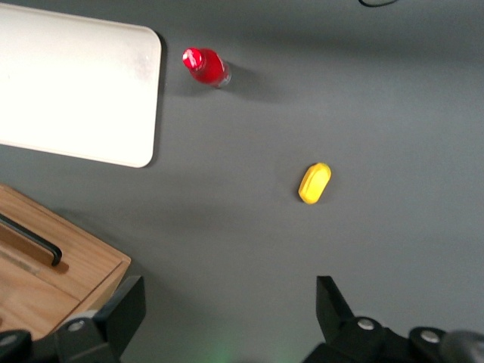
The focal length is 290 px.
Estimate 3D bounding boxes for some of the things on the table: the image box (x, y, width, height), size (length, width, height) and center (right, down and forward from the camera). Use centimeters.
1. red bottle: [182, 48, 49, 40]; [4.4, 4.2, 18.1]; [-4.4, -17.4, 45.9] cm

